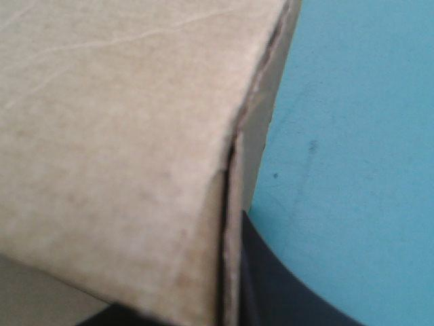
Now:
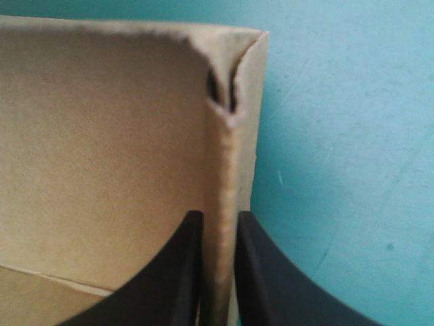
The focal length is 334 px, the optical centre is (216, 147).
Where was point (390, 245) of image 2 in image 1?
[275, 174]
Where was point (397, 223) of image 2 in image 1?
[280, 158]
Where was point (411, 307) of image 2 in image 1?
[294, 224]
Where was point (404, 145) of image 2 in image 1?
[283, 105]
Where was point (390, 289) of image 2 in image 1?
[277, 210]
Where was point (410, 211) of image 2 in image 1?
[289, 149]
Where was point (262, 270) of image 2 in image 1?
on the gripper
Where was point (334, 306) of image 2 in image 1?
on the gripper
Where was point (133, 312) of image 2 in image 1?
on the gripper
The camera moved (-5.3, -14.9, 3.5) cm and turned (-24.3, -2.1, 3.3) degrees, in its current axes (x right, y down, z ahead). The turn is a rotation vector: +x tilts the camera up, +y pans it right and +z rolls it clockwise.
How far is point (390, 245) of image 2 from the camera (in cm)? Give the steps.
Same point in image 1: (275, 174)
Lens distortion: small
Without the rotation = (275, 174) rotated by (24.3, 2.1, -3.3) degrees = (289, 23)
Parallax in y = 23 - 245 = -222 px
Pixels from centre = 23 - 147 = -124 px
Depth = (focal length * move down - pixels from centre * move ahead) / parallax = (334 * (-14.9) - (-124) * 3.5) / (-222) = (-4976.6 - (-434)) / (-222) = -4542.6 / (-222) = 20.5 cm
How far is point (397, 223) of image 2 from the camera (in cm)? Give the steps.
Same point in image 1: (280, 158)
Lens distortion: small
Without the rotation = (280, 158) rotated by (24.3, 2.1, -3.3) degrees = (295, 4)
Parallax in y = 4 - 223 = -219 px
Pixels from centre = 4 - 147 = -143 px
Depth = (focal length * move down - pixels from centre * move ahead) / parallax = (334 * (-14.9) - (-143) * 3.5) / (-219) = (-4976.6 - (-500.5)) / (-219) = -4476.1 / (-219) = 20.4 cm
